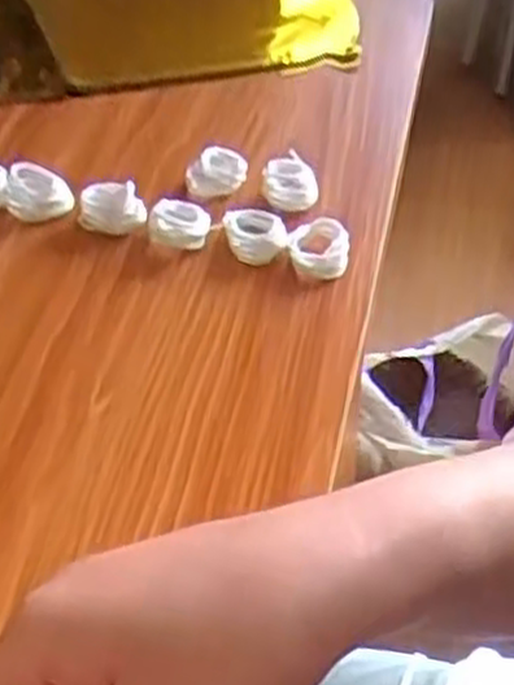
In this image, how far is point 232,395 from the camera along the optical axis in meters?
0.400

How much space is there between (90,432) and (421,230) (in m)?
1.271

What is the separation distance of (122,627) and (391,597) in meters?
0.072

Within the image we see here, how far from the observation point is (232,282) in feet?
1.472

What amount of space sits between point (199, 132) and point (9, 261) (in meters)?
0.134

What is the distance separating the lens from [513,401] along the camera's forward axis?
1.203 m

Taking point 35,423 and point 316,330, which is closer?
point 35,423

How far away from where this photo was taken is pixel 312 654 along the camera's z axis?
24.2 cm

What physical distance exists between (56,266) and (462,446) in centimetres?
74.0

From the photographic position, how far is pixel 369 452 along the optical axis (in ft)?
3.652

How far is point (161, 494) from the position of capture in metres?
0.366

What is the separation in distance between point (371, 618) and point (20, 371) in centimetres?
20.7

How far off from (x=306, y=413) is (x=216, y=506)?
58 mm

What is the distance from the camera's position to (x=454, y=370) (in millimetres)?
1232

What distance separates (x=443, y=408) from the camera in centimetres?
124.6

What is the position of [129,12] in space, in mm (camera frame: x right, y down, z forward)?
(-75, -200, 647)

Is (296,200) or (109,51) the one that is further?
(109,51)

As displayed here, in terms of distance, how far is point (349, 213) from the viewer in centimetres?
50.1

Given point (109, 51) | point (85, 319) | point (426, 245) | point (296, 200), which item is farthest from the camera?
point (426, 245)

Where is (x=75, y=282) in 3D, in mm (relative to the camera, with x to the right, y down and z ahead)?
(-78, -24, 442)

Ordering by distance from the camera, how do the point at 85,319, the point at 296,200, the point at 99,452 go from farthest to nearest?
the point at 296,200 → the point at 85,319 → the point at 99,452

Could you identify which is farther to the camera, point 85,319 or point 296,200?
point 296,200

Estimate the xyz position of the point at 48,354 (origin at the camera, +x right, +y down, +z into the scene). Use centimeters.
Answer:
(-8.4, 0.7, 40.8)
